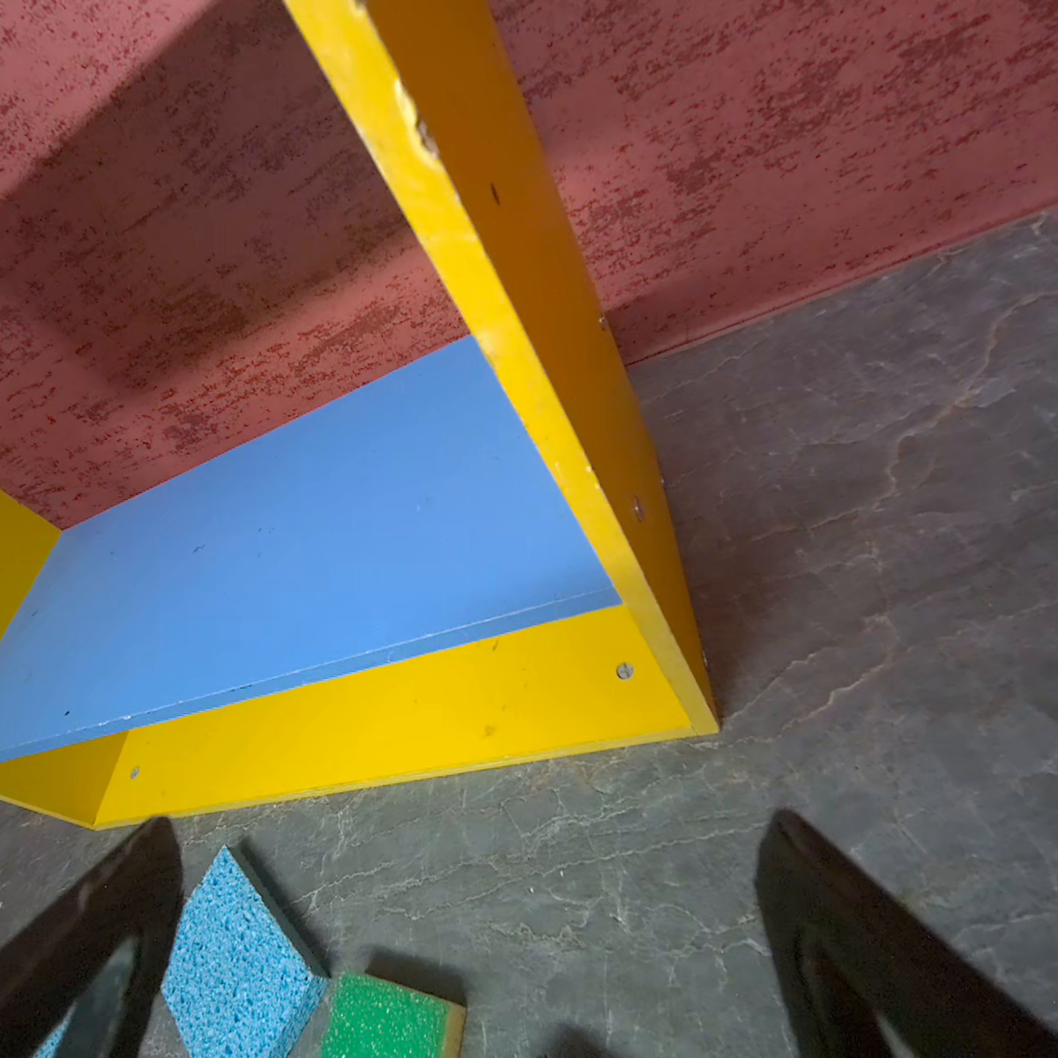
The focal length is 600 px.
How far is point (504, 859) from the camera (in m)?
0.328
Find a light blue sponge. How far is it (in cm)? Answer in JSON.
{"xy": [243, 979], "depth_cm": 34.9}
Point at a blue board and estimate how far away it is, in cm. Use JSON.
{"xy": [378, 538], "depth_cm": 30.6}
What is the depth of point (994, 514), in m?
0.304
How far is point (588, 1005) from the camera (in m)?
0.273
